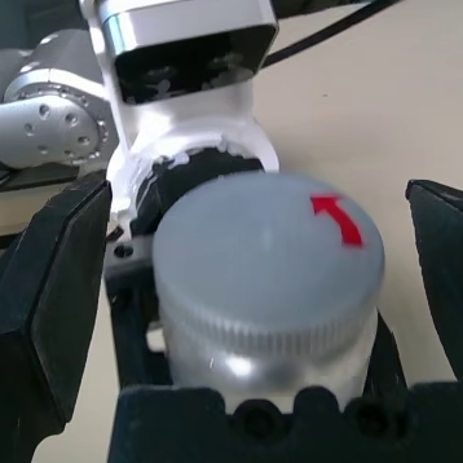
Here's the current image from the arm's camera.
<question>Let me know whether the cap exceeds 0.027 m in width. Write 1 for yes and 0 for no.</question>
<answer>1</answer>
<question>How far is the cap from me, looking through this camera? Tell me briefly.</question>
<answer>Close to 0.107 m.</answer>
